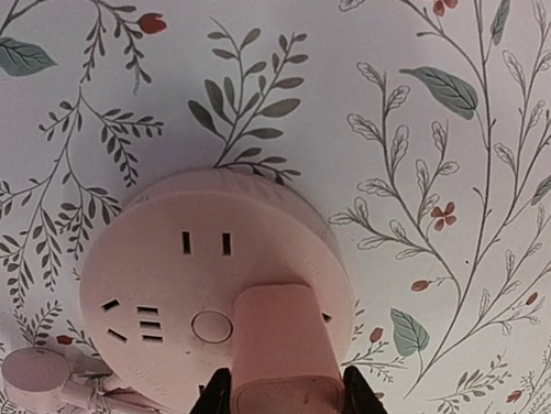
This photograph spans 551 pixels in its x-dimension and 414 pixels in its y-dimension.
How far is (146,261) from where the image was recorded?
116 mm

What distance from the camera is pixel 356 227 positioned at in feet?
0.477

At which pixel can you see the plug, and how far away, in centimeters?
(286, 352), 8.6 centimeters

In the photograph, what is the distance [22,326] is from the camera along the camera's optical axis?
0.162 metres

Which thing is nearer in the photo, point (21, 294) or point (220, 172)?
point (220, 172)

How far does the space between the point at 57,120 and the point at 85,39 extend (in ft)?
0.111

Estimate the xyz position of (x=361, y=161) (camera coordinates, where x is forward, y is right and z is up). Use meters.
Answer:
(0.137, 0.032, 0.017)

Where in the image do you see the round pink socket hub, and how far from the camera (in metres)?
(165, 292), 0.119 metres

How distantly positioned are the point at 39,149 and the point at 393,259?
0.154 metres

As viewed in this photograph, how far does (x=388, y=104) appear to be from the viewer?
0.130 m

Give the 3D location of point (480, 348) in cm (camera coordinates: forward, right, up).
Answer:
(17.0, 10.8, -7.6)

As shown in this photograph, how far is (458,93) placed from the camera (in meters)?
0.129

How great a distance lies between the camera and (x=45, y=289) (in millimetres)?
154

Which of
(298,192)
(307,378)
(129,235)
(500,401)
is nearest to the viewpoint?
(307,378)

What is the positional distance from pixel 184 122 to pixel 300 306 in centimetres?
7.6

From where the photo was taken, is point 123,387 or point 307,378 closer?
point 307,378

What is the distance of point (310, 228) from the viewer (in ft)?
0.383

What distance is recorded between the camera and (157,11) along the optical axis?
0.387ft

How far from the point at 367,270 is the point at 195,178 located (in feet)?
0.260
